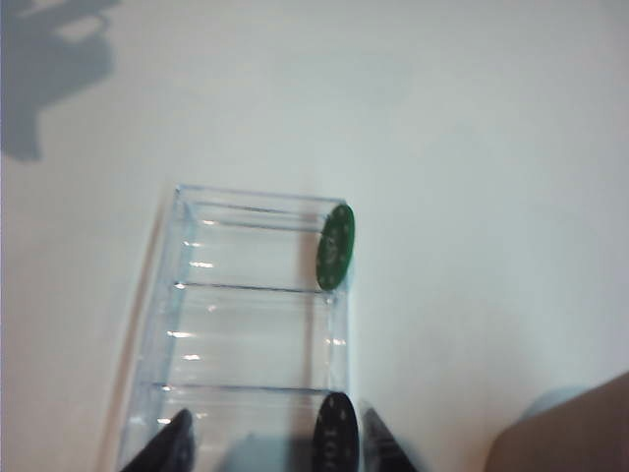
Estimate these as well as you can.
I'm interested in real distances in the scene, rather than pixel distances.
Euclidean distance the spot at pixel (400, 184) to the spot at pixel (475, 430): 5 in
the spot at pixel (372, 179) distance from lens: 10 in
depth at the spot at pixel (590, 350): 8 in
point-to-point distance the spot at pixel (379, 256)–the spot at pixel (41, 96): 8 in
nearer item, the spot at pixel (164, 358) vs the spot at pixel (379, 256): the spot at pixel (164, 358)
camera range to the spot at pixel (400, 184): 10 in
deeper of the spot at pixel (41, 96) and the spot at pixel (475, 430): the spot at pixel (41, 96)
